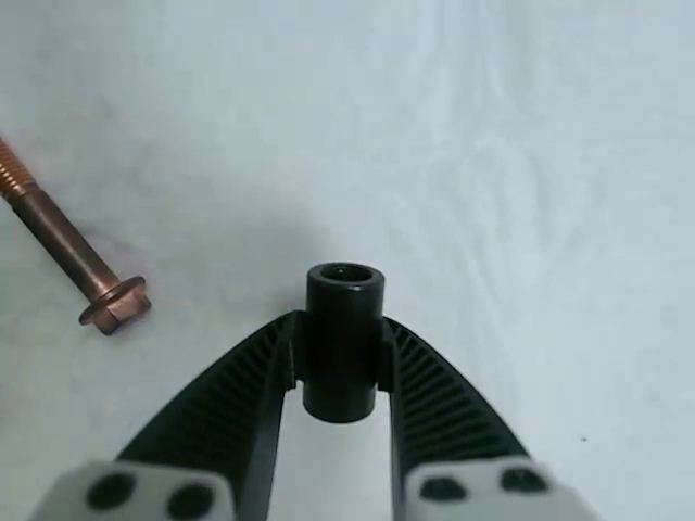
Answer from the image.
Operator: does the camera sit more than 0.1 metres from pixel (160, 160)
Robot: Yes.
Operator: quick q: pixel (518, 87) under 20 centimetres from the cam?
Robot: Yes.
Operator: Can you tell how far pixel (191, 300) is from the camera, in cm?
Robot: Roughly 15.2 centimetres.
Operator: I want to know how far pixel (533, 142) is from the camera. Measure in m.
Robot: Approximately 0.139 metres.
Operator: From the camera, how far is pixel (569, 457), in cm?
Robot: Estimated at 16.0 centimetres.
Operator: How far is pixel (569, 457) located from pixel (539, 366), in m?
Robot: Around 0.034 metres, point to point.
